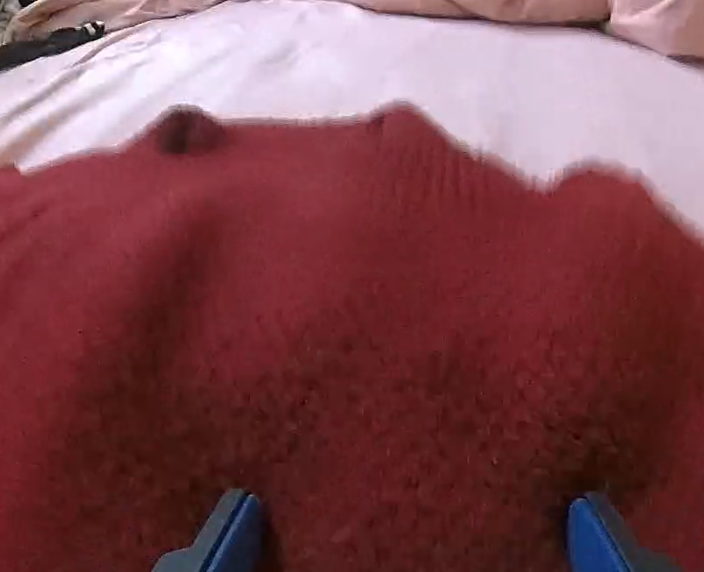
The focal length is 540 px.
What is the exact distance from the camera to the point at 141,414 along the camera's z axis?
0.116m

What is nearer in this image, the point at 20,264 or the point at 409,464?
the point at 409,464

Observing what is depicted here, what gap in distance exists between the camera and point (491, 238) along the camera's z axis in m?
0.169

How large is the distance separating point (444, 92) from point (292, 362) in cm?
30.4

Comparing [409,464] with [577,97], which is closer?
[409,464]

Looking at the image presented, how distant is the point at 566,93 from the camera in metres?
0.376

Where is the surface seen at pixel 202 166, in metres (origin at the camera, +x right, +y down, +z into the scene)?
(-0.071, -0.057, 0.245)

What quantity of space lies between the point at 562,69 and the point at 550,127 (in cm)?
15.5

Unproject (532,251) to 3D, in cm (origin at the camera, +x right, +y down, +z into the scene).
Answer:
(5.5, -1.1, 15.9)

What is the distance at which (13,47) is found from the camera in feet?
2.218

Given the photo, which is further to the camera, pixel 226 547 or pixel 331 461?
pixel 331 461

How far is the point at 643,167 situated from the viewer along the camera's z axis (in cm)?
27.5

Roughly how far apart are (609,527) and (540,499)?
0.065 feet

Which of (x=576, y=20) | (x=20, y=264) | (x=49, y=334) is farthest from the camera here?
(x=576, y=20)

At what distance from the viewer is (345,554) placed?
0.098 metres

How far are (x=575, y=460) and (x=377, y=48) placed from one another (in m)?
0.467

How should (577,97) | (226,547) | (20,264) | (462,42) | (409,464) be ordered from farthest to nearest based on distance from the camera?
(462,42)
(577,97)
(20,264)
(409,464)
(226,547)

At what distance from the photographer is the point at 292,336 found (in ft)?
0.431

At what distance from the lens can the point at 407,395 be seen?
0.121 meters

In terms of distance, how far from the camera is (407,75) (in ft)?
1.348

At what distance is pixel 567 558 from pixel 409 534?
34 mm

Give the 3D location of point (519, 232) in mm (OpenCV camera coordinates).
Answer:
(54, -18, 171)

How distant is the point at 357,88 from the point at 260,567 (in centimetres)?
35.8
